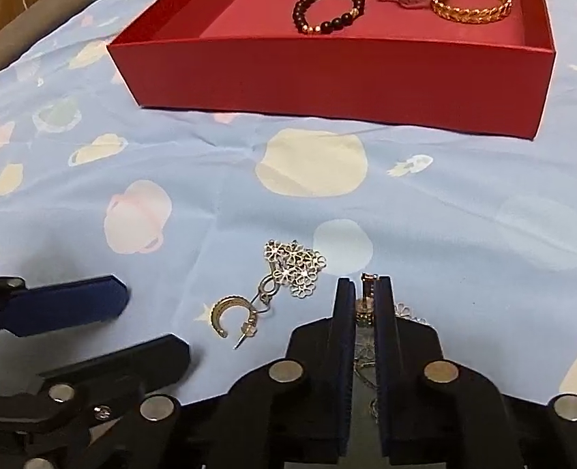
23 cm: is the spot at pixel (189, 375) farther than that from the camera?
No
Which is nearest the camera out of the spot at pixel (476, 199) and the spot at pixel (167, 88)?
spot at pixel (476, 199)
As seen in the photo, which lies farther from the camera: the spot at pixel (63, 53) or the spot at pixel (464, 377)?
spot at pixel (63, 53)
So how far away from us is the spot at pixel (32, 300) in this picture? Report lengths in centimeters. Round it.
14
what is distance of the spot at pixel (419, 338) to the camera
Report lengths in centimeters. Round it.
9
